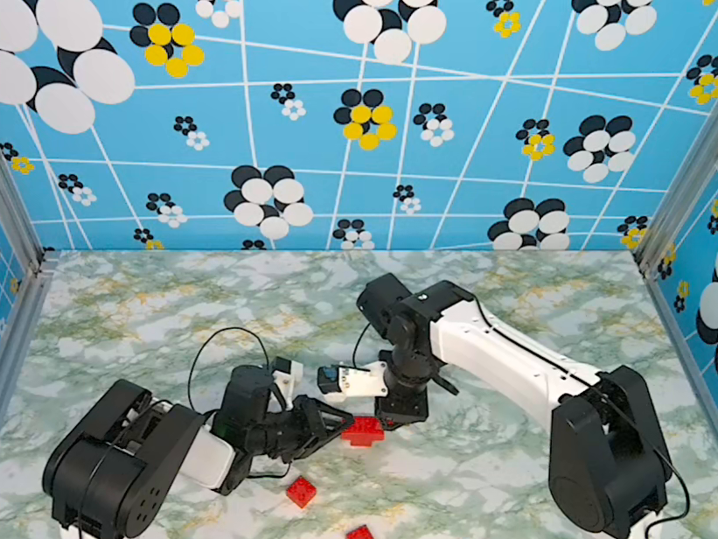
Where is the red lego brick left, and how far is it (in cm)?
(303, 492), 91.2 cm
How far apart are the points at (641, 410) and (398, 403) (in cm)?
33.2
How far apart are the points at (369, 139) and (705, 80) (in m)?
0.52
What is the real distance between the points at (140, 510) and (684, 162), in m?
1.06
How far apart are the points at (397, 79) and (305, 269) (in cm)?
38.2
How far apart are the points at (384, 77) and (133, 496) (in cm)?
73.9
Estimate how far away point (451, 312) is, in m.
0.69
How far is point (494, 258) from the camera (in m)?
1.24
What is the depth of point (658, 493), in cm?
57.8
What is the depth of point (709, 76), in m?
0.98
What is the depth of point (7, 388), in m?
1.07
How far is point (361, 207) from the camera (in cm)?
119.5
